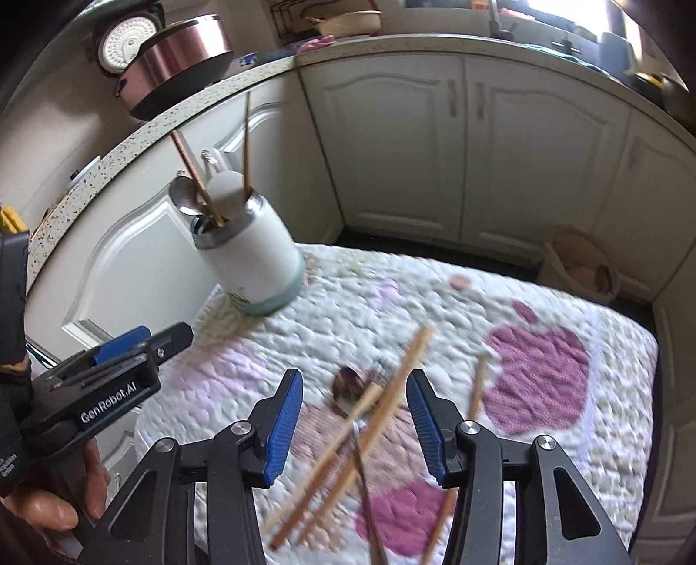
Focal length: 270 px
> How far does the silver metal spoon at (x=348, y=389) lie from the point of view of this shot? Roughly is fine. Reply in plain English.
Roughly 23 centimeters from the viewpoint.
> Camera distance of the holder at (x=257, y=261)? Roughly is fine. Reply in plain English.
Approximately 26 centimeters.
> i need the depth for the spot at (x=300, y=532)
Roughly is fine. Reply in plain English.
17 centimeters.
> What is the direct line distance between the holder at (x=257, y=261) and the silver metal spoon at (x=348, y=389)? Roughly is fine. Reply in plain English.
Roughly 15 centimeters in a straight line.
